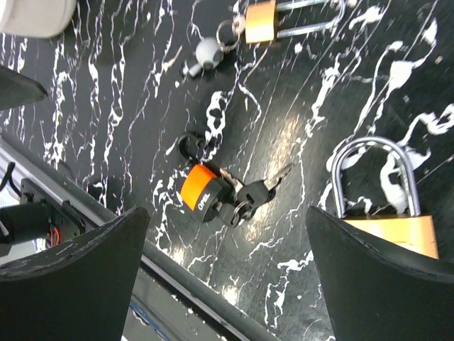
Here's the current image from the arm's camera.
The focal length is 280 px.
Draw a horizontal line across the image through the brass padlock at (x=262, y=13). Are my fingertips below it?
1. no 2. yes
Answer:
2
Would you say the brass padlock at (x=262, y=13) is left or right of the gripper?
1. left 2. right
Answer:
2
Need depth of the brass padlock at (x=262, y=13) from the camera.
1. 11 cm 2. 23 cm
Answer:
2
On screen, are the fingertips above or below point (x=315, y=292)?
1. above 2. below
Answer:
1
